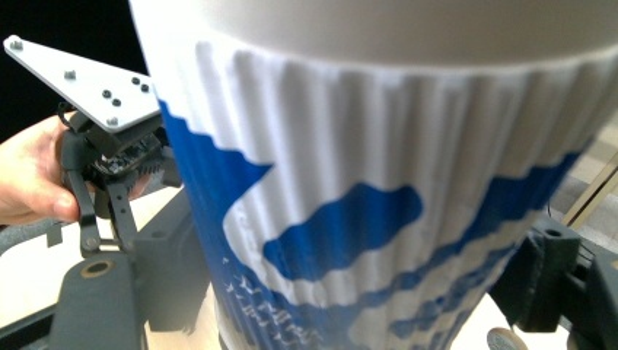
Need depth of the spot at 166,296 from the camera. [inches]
Close to 2.6 in.

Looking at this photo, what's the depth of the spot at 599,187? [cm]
144.5 cm, roughly.

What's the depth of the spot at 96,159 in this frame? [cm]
That's 21.1 cm.

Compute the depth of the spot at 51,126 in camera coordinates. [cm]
About 22.6 cm from the camera.

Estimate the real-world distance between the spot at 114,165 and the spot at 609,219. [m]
The distance is about 2.025 m.

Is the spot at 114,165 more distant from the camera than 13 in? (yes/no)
no

